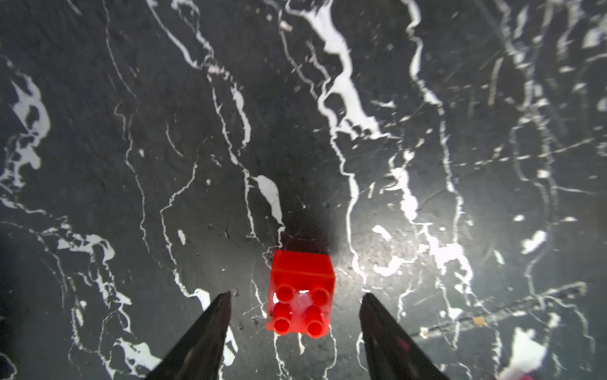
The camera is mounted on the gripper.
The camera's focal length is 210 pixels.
Report the depth value at the red studded plastic brick. Measure in millimeters. Leave out the unit. 102
I'm about to grab the red studded plastic brick. How wide is it? Measure in millimeters. Leave out the unit. 31
